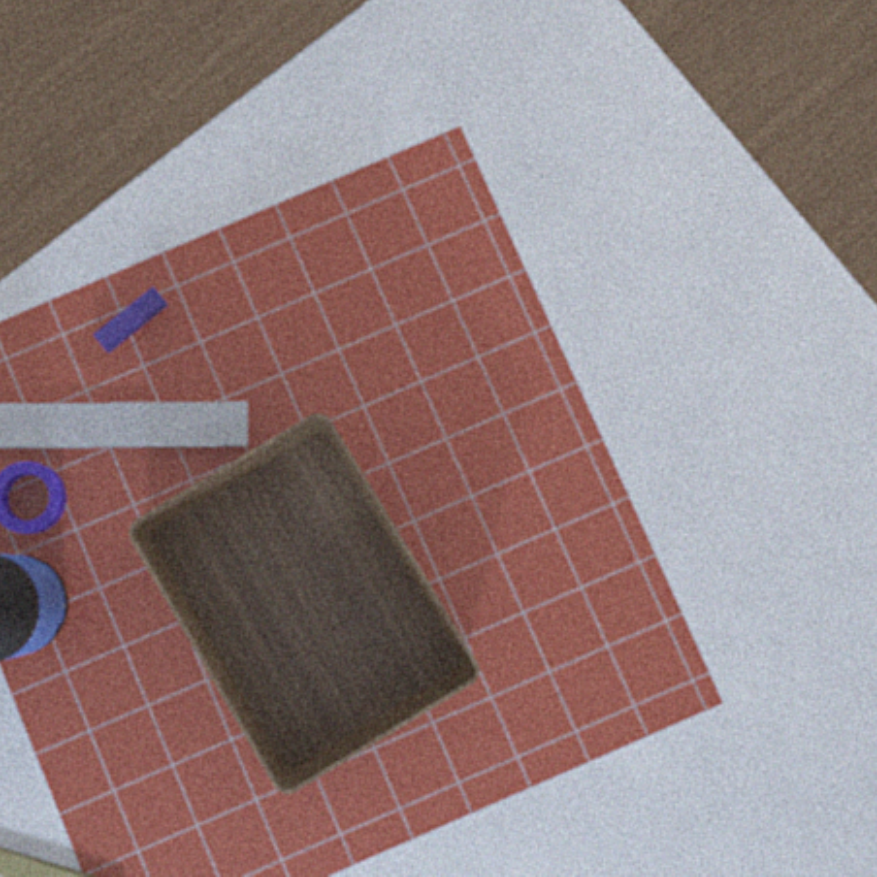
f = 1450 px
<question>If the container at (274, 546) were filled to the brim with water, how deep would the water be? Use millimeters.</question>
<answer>98</answer>
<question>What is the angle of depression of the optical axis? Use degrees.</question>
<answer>83</answer>
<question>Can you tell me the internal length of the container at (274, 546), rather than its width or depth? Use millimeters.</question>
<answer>184</answer>
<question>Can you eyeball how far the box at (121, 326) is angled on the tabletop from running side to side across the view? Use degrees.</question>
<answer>40</answer>
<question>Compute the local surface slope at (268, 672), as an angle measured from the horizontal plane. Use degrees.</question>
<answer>0</answer>
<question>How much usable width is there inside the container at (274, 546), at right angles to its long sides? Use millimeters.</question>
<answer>137</answer>
